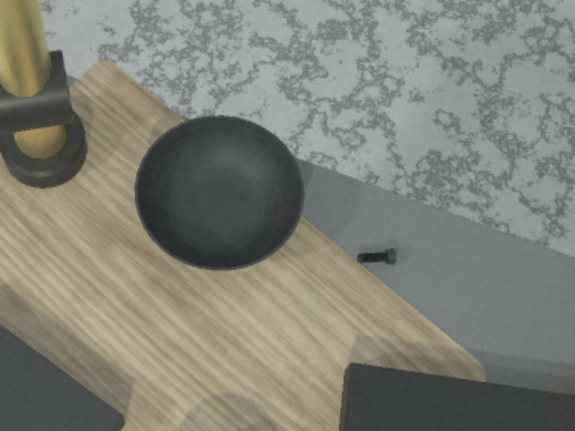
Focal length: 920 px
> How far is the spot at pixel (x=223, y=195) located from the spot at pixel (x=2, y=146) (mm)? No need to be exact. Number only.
228
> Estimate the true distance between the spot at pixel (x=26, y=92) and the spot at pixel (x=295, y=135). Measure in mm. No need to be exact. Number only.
971
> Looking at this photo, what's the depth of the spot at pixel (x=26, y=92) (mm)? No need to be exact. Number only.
798
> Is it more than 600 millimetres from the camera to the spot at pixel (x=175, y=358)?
Yes.
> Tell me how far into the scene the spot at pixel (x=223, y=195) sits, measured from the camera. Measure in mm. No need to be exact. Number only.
941
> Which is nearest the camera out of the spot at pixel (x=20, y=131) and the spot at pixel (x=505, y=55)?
spot at pixel (x=20, y=131)
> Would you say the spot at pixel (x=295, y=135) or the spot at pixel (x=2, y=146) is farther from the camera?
spot at pixel (x=295, y=135)
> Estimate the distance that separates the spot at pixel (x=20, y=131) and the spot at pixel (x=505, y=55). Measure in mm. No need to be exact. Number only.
1232
